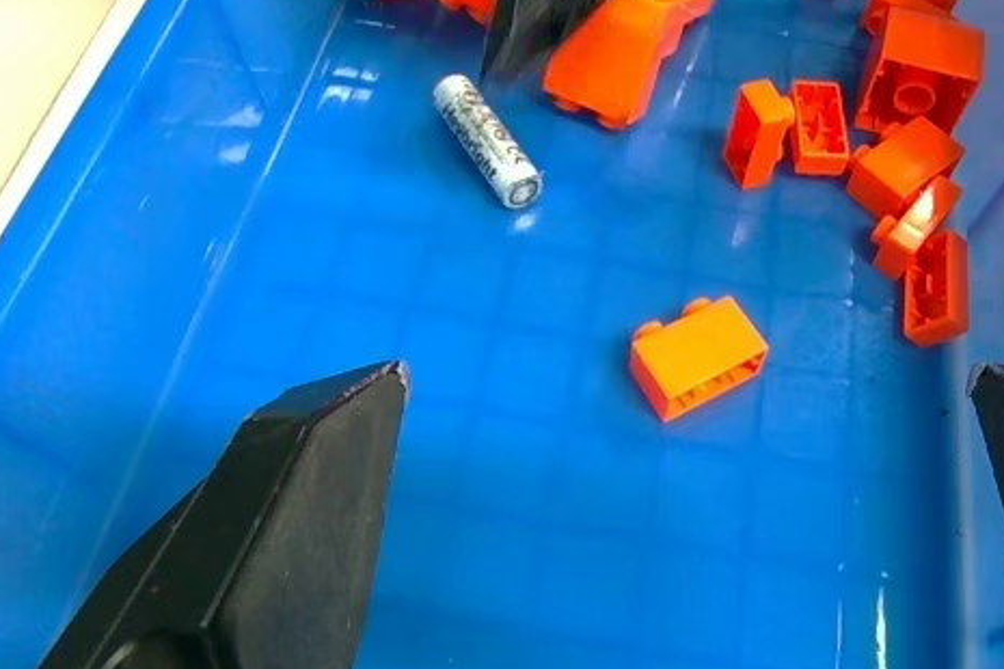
Prompt: If a scanner swept across the photo starting from its right edge, which would it reach first, the slim silver-grey cylindrical battery @ column 460, row 104 or the orange block @ column 692, row 359?
A: the orange block
B: the slim silver-grey cylindrical battery
Response: A: the orange block

Prompt: Scanning the photo from its right edge to its left, does the centre come after or before the orange block @ column 692, row 359?
A: before
B: after
Response: B: after

Prompt: If y increases upward from the bottom of the image, is the y of the orange block @ column 692, row 359 minus the y of the slim silver-grey cylindrical battery @ column 460, row 104 positive or negative?
A: positive
B: negative
Response: B: negative

